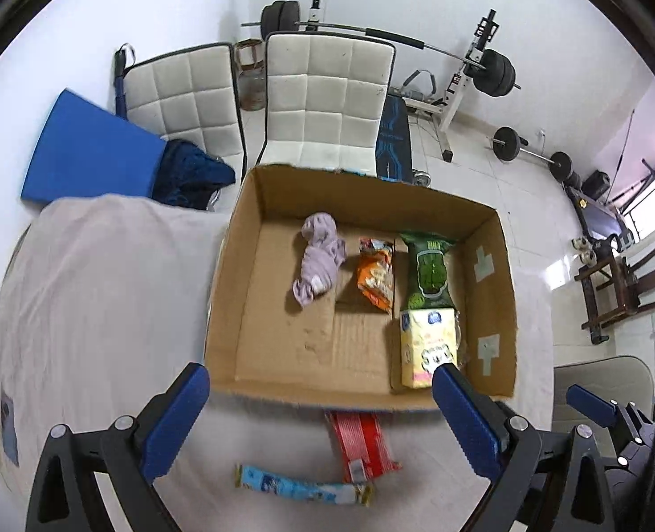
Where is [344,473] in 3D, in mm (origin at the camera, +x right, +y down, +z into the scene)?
(23, 254, 265)

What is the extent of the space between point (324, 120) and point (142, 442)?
95.3 centimetres

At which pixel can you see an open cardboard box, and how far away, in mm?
(225, 294), 264 mm

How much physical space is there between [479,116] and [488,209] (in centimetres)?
207.6

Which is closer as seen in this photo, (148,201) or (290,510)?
(290,510)

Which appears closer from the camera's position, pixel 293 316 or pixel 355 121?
pixel 293 316

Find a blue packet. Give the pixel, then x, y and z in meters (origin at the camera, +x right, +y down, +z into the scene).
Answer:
(303, 489), at (-0.027, 0.265, 0.245)

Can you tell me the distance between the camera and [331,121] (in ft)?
2.744

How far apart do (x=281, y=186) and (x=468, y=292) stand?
304 mm

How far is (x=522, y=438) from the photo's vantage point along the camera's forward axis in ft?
0.171

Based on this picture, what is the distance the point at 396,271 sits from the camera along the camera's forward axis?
38.1 cm

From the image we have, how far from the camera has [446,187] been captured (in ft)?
4.770

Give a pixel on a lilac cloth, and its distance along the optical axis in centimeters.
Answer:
(319, 259), 33.0 centimeters

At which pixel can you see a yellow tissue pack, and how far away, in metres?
(426, 347), 0.294 metres

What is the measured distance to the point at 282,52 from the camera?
2.028 feet

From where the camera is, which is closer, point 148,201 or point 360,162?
point 148,201

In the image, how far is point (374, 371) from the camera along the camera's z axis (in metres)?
0.325

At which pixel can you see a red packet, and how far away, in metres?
(362, 446), 0.270 metres

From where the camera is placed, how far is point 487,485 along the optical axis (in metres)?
0.259

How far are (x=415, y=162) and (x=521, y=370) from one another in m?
1.430

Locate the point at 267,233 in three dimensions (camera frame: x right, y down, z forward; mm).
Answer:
(-85, -47, 382)

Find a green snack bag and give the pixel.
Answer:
(431, 266)

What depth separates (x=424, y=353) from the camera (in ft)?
0.956
